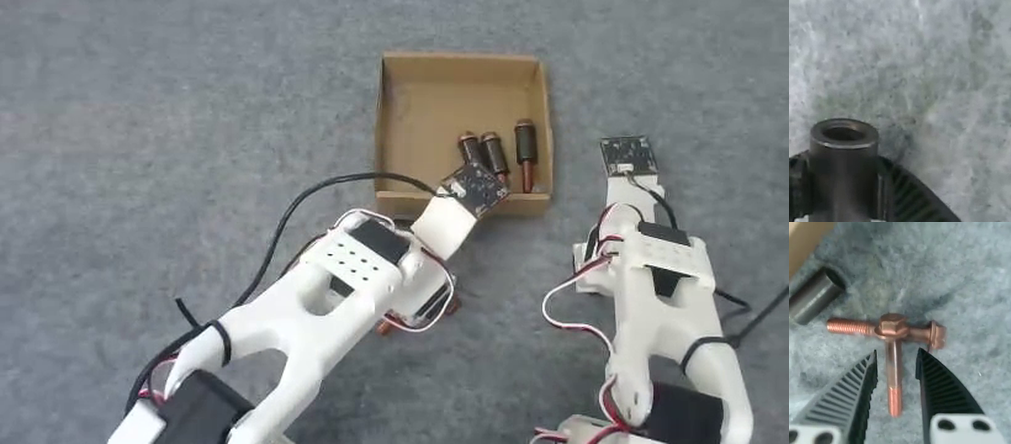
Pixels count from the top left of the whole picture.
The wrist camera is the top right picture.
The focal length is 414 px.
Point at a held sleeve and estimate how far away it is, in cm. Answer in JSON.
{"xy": [840, 183], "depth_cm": 10.9}
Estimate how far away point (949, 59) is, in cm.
12.1
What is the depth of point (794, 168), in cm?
11.4
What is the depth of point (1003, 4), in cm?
11.9
